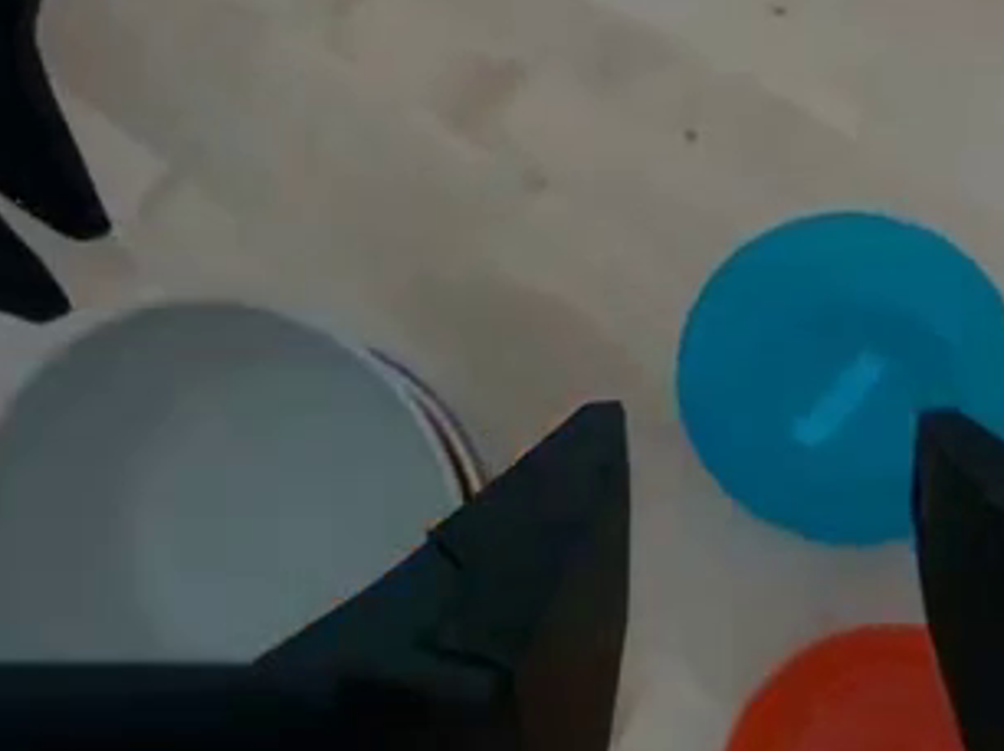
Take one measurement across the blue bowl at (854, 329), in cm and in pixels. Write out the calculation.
Real span ≈ 12.2 cm
Edge pixels: (721, 485), (969, 260)
Span in pixels = √((969 - 721)² + (485 - 260)²) = 335 px
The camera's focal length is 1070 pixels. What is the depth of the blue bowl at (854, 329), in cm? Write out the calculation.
Depth = focal length · real span / span in pixels = 1070 · 12.2 / 335 = 39.0 cm
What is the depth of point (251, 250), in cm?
48.3
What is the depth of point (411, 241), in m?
0.471
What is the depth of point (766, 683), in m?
0.375
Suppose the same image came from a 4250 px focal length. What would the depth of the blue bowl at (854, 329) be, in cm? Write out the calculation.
Depth = focal length · real span / span in pixels = 4250 · 12.2 / 335 = 154.8 cm
